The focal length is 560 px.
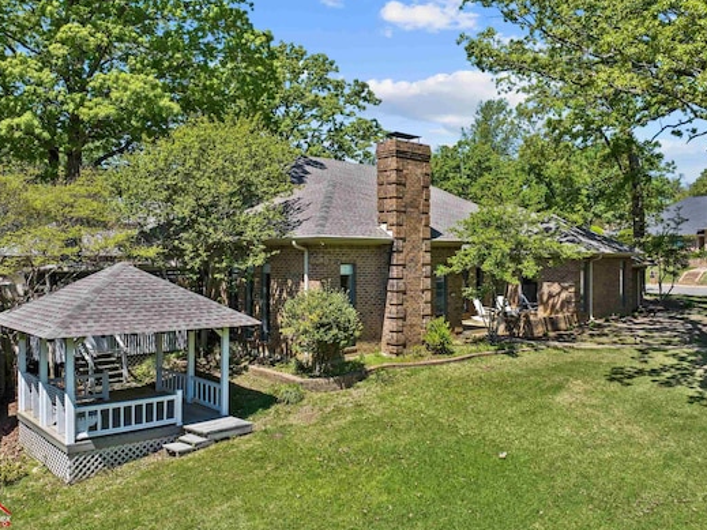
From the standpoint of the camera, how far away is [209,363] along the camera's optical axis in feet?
61.3

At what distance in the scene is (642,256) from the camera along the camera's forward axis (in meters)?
27.8

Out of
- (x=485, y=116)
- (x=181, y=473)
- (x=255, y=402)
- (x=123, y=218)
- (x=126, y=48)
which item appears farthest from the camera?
(x=485, y=116)

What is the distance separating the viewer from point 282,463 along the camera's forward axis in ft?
34.8

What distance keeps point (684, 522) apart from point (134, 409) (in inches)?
394

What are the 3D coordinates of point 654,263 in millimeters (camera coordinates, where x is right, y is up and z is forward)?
(14858, 63, 27284)

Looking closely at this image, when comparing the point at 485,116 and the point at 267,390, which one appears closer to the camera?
the point at 267,390

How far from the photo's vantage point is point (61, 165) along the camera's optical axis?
2462cm

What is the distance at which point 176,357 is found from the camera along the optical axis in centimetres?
1966

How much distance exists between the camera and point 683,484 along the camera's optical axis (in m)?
9.62

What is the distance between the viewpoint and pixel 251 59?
23.7m

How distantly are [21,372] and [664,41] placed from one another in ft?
57.4

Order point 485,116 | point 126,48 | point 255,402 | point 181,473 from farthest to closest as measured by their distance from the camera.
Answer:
point 485,116 > point 126,48 > point 255,402 > point 181,473

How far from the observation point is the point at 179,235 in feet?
56.6

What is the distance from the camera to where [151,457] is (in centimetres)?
1142

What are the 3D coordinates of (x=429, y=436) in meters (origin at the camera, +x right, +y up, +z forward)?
(1.59, -3.57, 11.69)

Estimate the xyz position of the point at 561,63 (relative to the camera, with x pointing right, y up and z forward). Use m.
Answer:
(8.11, 7.83, 21.60)

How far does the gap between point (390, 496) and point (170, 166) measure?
38.4 ft

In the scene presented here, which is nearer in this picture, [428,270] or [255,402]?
[255,402]

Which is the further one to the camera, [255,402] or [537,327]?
[537,327]

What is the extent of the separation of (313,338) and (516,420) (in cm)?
546

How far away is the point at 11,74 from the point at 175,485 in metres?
15.5

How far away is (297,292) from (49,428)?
306 inches
